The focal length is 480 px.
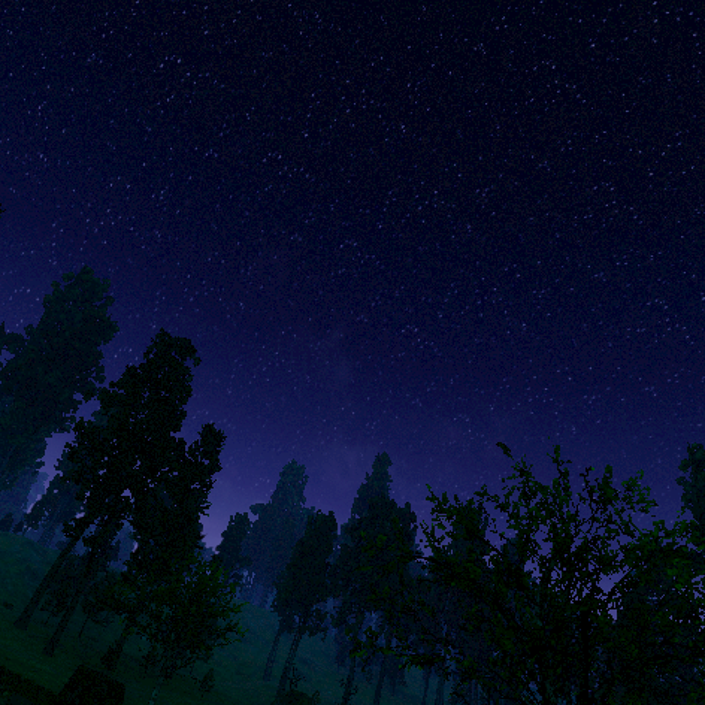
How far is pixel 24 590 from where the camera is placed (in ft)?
259

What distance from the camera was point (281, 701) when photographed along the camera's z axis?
6233cm

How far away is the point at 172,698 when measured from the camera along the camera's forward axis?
172ft

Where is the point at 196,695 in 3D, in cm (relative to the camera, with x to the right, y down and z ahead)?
(-2050, 4546, 6079)

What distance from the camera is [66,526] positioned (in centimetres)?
4827

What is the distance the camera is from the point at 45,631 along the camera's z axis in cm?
6101

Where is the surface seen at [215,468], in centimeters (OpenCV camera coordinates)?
(-2027, 1763, 7089)

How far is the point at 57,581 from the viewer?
76.8 meters

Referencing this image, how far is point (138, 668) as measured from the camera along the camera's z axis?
61.6 meters

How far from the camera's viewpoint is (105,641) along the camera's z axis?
72.2 metres

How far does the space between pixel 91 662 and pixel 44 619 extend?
19287 millimetres

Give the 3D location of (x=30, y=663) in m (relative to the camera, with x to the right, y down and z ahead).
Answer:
(-23.43, 22.88, 34.11)

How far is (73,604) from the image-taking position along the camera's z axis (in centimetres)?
4918
